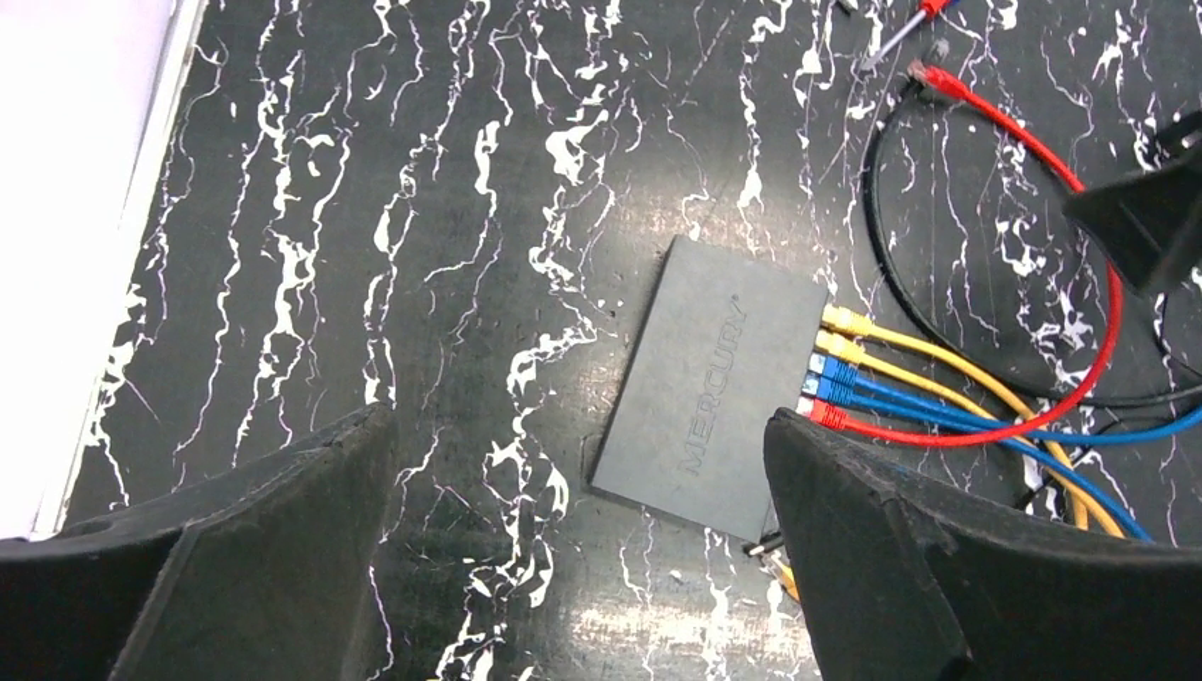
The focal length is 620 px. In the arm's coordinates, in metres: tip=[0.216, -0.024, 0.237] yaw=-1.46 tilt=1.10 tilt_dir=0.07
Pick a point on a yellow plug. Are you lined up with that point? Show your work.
Yellow plug: pixel (849, 322)
Where the gripper would land if lowered straight down: (560, 457)
Gap right in the picture ~ 0.176 m
Gap up in the picture ~ 0.081 m
Picture right, in the arm's axes = (cos(yaw), sin(yaw)) = (cos(-1.46), sin(-1.46)) = (0.111, -0.994)
Picture up, in the arm's axes = (-sin(yaw), cos(yaw)) = (0.994, 0.111)
Move = gap right * picture right + gap up * picture up = 0.176 * (0.111, -0.994) + 0.081 * (0.994, 0.111) = (0.100, -0.166) m
Target = tip + move = (0.216, -0.024) + (0.100, -0.166) = (0.316, -0.190) m
Distance to move = sqrt(0.100**2 + (-0.166)**2) = 0.194 m
Lined up (within 0.02 m)? 0.194 >= 0.02, so no
